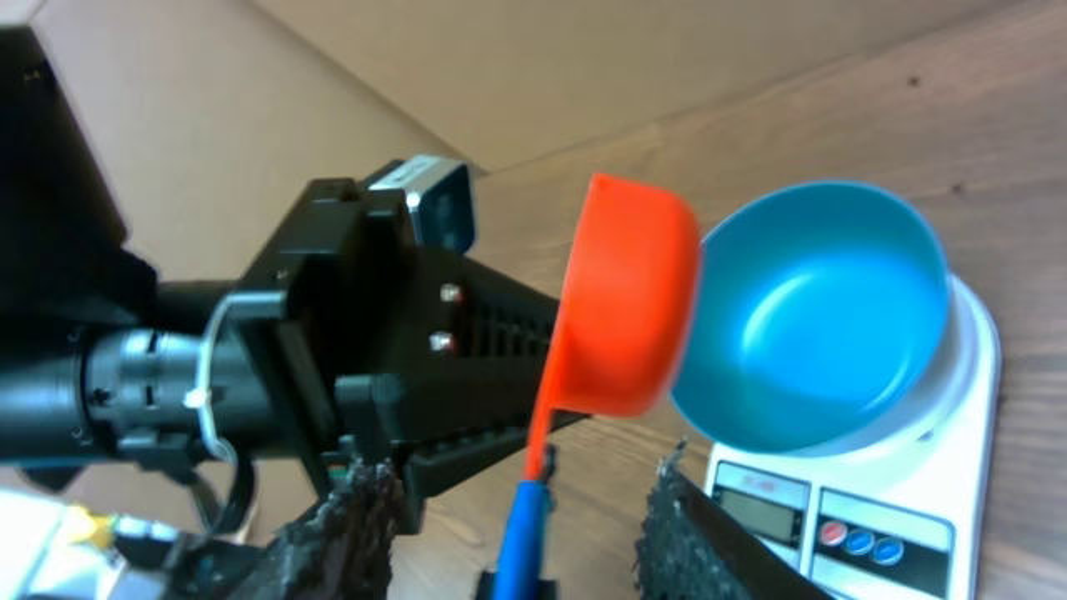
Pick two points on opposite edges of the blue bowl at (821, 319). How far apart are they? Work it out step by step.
Physical span ≈ 15.8 cm
Edge pixels: (790, 451), (845, 183)
Span in pixels = √((845 − 790)² + (451 − 183)²) = 274 px
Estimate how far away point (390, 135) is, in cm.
94.2
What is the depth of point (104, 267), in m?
0.146
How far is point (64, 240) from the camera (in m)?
0.136
